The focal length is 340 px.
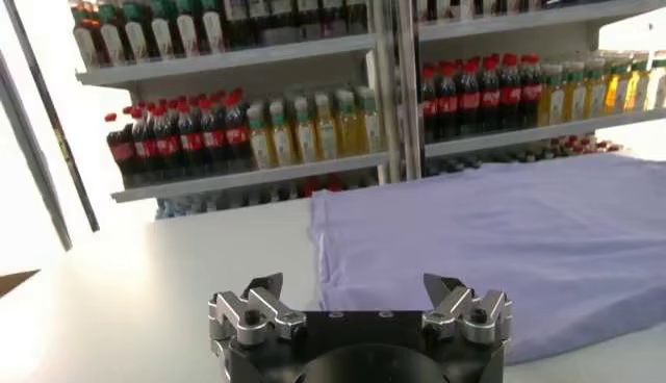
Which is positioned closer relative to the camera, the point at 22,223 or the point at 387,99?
the point at 387,99

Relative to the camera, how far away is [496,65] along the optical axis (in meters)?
1.131

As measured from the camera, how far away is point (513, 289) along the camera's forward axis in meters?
0.302

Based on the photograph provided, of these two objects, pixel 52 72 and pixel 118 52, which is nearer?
pixel 118 52

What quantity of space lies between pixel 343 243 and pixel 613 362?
269mm

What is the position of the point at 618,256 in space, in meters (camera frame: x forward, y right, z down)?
(0.326, 0.274, 0.057)

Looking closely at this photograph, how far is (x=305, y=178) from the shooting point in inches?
52.00

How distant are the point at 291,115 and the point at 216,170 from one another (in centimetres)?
29.9

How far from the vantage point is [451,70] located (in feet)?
3.601

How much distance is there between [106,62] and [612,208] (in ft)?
4.122

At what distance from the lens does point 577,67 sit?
1.108 metres

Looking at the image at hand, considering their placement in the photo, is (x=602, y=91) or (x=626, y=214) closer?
(x=626, y=214)

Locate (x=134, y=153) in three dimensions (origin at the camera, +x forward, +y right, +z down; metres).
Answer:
(1.062, -0.617, -0.136)

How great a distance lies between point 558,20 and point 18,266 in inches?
106.48

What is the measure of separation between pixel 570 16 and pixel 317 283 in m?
1.211

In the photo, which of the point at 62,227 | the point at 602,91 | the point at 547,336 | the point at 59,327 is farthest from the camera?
the point at 62,227

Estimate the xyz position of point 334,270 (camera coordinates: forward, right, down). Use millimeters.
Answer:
(372, 2, 79)

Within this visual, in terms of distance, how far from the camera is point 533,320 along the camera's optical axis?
265 millimetres

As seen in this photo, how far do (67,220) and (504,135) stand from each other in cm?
207.2

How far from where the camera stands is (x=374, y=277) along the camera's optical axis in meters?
0.350

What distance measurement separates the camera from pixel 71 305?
0.369 meters

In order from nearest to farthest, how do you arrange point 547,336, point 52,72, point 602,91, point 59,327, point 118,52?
point 547,336 → point 59,327 → point 118,52 → point 602,91 → point 52,72

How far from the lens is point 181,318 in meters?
0.325
